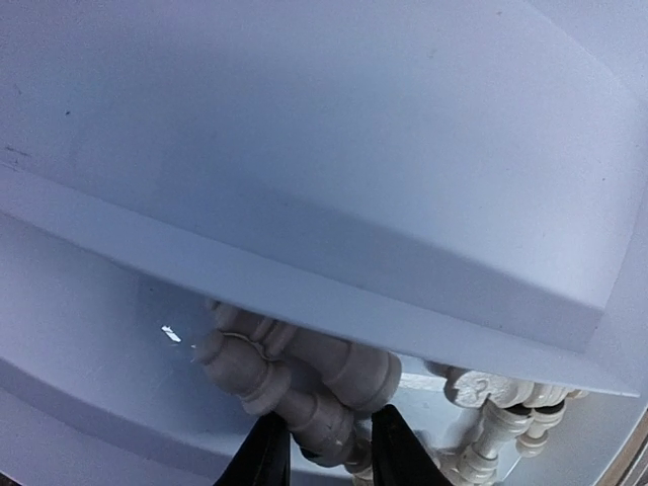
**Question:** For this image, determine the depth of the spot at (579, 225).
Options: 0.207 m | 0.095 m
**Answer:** 0.095 m

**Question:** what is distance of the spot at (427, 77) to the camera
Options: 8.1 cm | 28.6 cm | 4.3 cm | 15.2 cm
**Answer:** 8.1 cm

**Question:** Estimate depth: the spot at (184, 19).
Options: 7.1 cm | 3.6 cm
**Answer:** 7.1 cm

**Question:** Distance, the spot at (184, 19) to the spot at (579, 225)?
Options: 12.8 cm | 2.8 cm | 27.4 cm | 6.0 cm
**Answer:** 12.8 cm

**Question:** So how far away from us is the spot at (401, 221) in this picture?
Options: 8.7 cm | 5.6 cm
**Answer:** 8.7 cm

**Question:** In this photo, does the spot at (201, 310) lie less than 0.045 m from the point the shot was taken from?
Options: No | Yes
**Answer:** No

